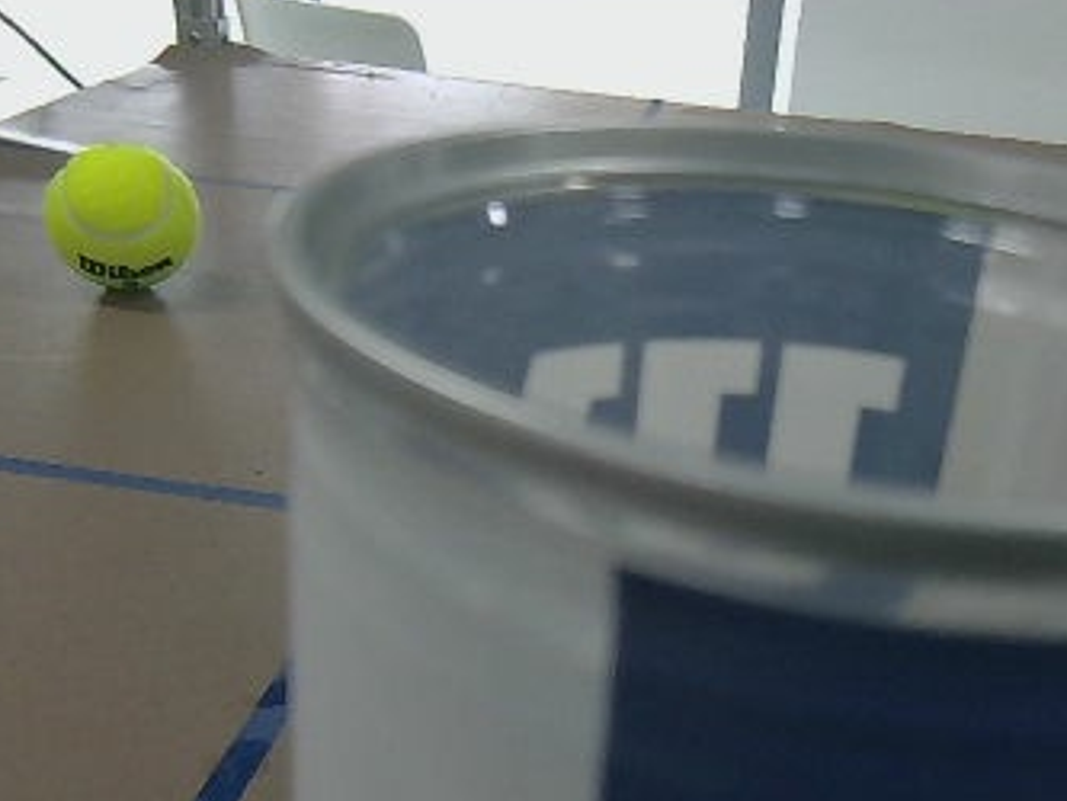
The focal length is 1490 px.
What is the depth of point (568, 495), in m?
0.123
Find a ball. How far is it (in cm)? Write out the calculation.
Location: (123, 209)
Edges: (71, 266), (173, 164)
Apparent size = sqrt((173 - 71)^2 + (266 - 164)^2) = 144 px
True size ≈ 6.6 cm
Distance from the camera = focal length * true size / apparent size = 1490 * 6.6 / 144 = 68.3 cm
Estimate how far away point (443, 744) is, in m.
0.143
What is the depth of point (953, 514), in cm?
12.2
